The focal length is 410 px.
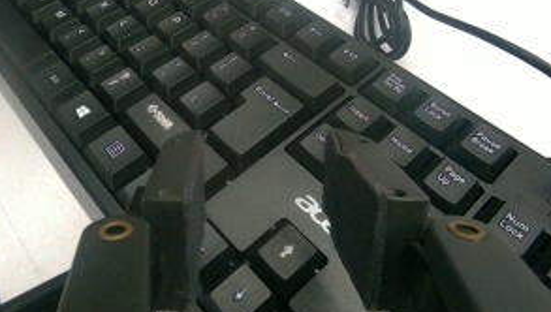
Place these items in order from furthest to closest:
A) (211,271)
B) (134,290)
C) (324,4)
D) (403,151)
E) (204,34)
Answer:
(324,4)
(204,34)
(403,151)
(211,271)
(134,290)

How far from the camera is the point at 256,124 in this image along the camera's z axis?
0.150 meters

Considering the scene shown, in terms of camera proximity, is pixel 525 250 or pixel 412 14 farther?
pixel 412 14

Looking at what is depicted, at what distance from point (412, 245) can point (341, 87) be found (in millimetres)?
97

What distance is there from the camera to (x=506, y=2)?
0.799 feet

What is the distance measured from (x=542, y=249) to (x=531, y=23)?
15.2cm

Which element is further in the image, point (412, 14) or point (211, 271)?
point (412, 14)

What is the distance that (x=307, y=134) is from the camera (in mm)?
150

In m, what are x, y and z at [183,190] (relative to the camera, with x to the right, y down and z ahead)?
(-0.017, 0.006, 0.074)

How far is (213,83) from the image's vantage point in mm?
164

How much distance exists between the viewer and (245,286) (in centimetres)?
11.9

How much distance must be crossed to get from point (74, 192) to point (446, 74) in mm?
177

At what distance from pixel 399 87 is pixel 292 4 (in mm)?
65

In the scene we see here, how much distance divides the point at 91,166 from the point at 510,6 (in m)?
0.239

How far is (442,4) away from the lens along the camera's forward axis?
238 millimetres

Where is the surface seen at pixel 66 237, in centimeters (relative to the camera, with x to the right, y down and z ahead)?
(-7.6, 3.0, 14.2)

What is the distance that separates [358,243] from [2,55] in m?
0.175

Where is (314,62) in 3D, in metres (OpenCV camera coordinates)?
(0.016, -0.038, 0.169)

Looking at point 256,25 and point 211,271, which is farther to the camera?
point 256,25

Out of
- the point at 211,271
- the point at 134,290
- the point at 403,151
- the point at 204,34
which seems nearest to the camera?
the point at 134,290

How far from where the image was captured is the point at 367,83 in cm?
16.5

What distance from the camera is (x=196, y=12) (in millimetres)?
186

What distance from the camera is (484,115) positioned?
192 mm
